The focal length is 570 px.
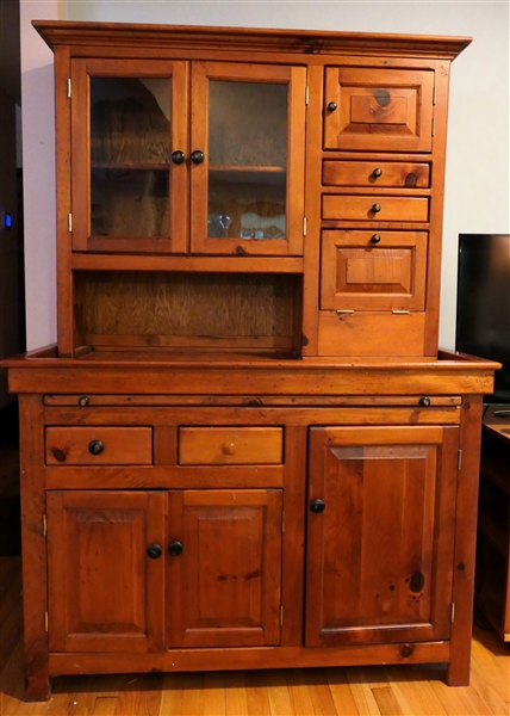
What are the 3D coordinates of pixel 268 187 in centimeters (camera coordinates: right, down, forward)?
(4, -48, 163)

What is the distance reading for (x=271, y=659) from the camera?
1618mm

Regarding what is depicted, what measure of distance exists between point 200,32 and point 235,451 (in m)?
1.12

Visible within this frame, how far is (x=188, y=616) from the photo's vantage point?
1.59 meters

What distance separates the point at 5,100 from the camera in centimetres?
415

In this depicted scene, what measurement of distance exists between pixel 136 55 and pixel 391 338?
1048mm

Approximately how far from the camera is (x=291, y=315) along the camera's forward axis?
1.95 meters

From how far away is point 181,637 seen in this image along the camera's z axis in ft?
5.24

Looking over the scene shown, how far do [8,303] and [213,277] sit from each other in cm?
295

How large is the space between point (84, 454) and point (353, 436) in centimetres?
73

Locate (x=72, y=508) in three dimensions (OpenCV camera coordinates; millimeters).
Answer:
(-492, 406, 1544)

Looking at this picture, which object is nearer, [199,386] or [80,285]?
[199,386]

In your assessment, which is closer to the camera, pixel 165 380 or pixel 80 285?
pixel 165 380

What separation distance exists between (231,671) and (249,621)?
0.24 m

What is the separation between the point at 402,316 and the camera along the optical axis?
1.65 m

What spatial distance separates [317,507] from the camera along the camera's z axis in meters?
1.57

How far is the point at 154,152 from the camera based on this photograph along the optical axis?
63.7 inches

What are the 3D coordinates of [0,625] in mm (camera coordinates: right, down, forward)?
(-843, 887, 1901)

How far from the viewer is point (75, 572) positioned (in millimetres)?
1565

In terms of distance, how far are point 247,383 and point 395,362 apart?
0.42 m
